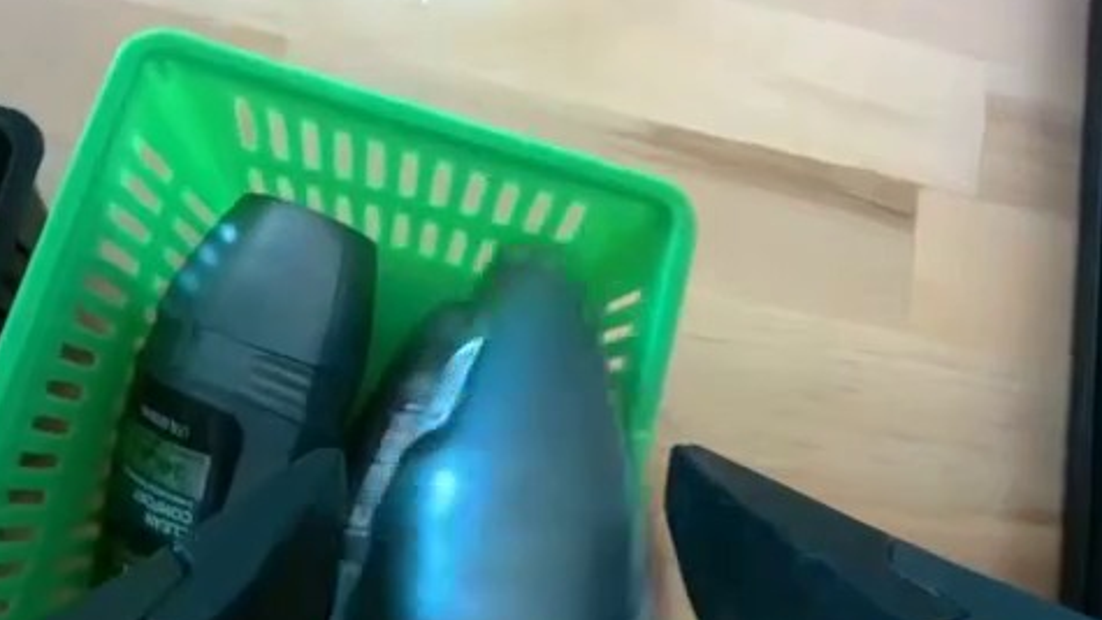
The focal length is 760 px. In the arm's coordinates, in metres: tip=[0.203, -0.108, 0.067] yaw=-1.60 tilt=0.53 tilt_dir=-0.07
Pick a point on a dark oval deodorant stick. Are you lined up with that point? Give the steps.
Dark oval deodorant stick: pixel (235, 377)
Where the gripper would land: (524, 490)
Gap right in the picture ≈ -0.052 m
Gap up in the picture ≈ 0.021 m
Picture right, in the arm's axes = (cos(yaw), sin(yaw)) = (cos(-1.60), sin(-1.60)) = (-0.029, -1.000)
Picture up, in the arm's axes = (-sin(yaw), cos(yaw)) = (1.000, -0.029)
Move = gap right × picture right + gap up × picture up = -0.052 × (-0.029, -1.000) + 0.021 × (1.000, -0.029) = (0.023, 0.051) m
Goal = tip + move = (0.203, -0.108) + (0.023, 0.051) = (0.226, -0.057) m
Length of the move = √(0.023² + 0.051²) = 0.056 m
Lined up (within 0.02 m)? 0.056 ≥ 0.02, so no
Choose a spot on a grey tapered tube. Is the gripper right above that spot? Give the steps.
Grey tapered tube: pixel (490, 528)
Where the gripper would land: (524, 490)
Gap right in the picture ≈ -0.006 m
Gap up in the picture ≈ -0.005 m
Picture right, in the arm's axes = (cos(yaw), sin(yaw)) = (cos(-1.60), sin(-1.60)) = (-0.029, -1.000)
Picture up, in the arm's axes = (-sin(yaw), cos(yaw)) = (1.000, -0.029)
Move = gap right × picture right + gap up × picture up = -0.006 × (-0.029, -1.000) + (-0.005) × (1.000, -0.029) = (-0.005, 0.006) m
Goal = tip + move = (0.203, -0.108) + (-0.005, 0.006) = (0.198, -0.102) m
Length of the move = √((-0.005)² + 0.006²) = 0.008 m
Lined up (within 0.02 m)? 0.008 < 0.02, so yes
